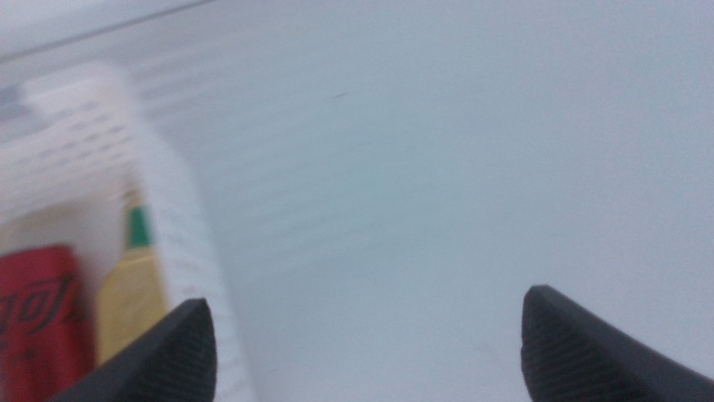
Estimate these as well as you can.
I need to know which of the spot at pixel (389, 159) and the spot at pixel (223, 338) is farther from the camera. Reply in plain English. The spot at pixel (389, 159) lies farther out.
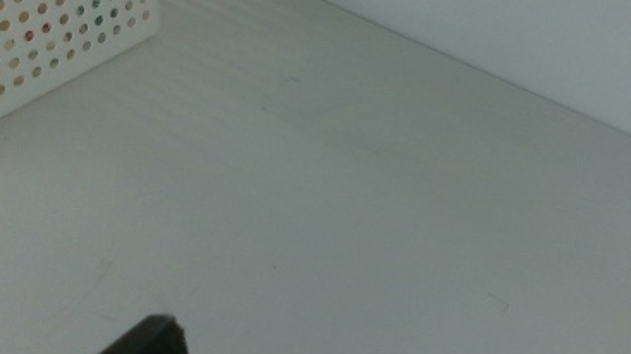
I need to know which of the basket at (6, 23) and the spot at pixel (439, 42) is farther from the camera. Reply in plain English. The spot at pixel (439, 42) lies farther out.
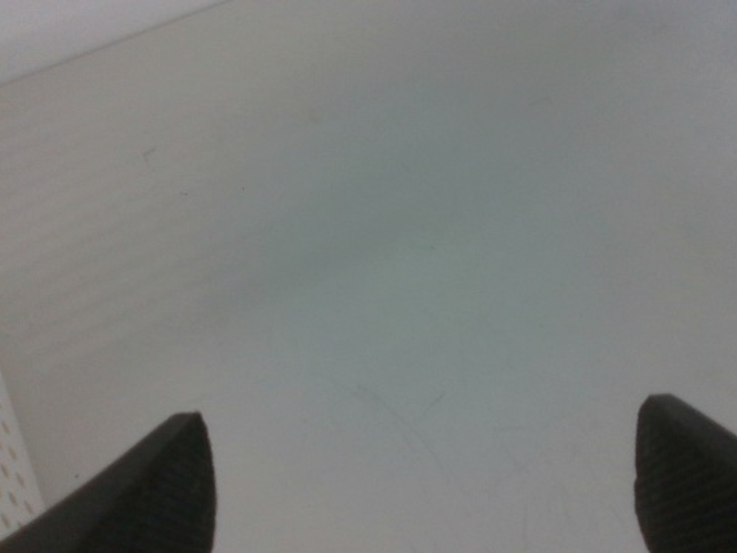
I need to know which of the spot at pixel (181, 111) and the spot at pixel (535, 269) is farther from the camera. Reply in plain English. The spot at pixel (181, 111) lies farther out.
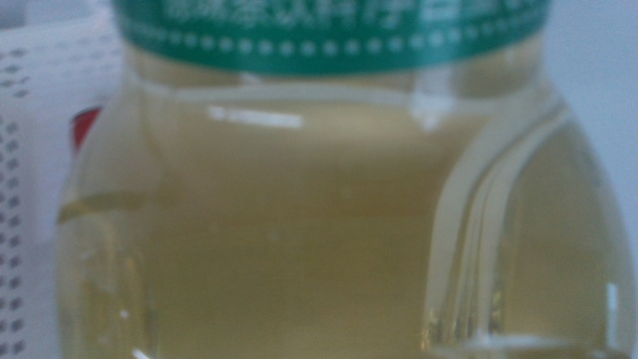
I need to know which of the spot at pixel (82, 240) and the spot at pixel (470, 339) is farther from the camera. Reply in plain English. The spot at pixel (82, 240) lies farther out.
